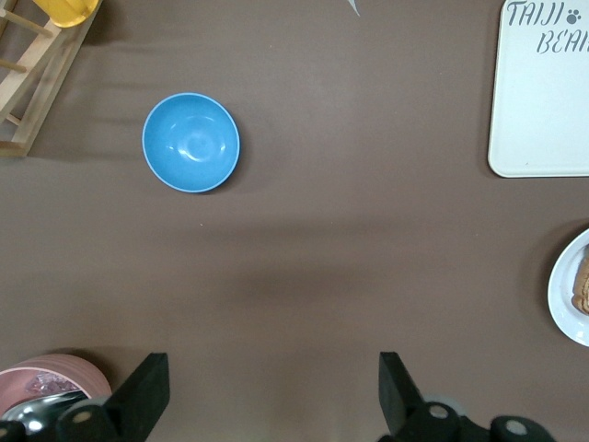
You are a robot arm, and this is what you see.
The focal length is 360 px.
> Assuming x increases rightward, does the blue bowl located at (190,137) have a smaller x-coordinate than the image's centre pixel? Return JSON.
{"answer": "yes"}
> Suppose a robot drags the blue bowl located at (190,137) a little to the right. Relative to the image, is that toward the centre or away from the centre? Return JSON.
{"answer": "toward the centre"}
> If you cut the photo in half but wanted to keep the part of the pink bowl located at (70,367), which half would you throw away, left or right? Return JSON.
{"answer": "right"}
